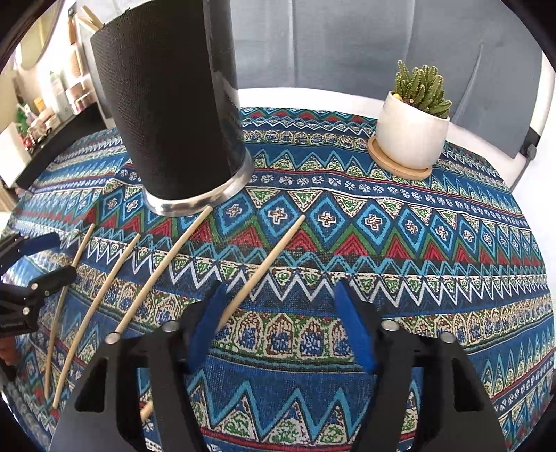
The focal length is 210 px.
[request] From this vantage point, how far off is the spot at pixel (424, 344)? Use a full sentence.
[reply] The distance from the camera to the spot at pixel (424, 344) is 61 millimeters.
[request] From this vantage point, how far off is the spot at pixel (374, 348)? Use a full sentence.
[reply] The distance from the camera to the spot at pixel (374, 348) is 64 millimeters.
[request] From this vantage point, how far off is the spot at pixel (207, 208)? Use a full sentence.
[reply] The distance from the camera to the spot at pixel (207, 208) is 162 millimeters.
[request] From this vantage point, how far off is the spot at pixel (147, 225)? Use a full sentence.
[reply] The distance from the camera to the spot at pixel (147, 225) is 160 millimeters.
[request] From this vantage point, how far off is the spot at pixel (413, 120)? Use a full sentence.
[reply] The distance from the camera to the spot at pixel (413, 120) is 144 millimeters.
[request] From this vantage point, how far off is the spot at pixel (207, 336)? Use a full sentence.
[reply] The distance from the camera to the spot at pixel (207, 336) is 79 millimeters.
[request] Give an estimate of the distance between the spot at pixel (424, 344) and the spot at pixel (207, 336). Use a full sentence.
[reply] The distance separating the spot at pixel (424, 344) and the spot at pixel (207, 336) is roughly 90 millimeters.
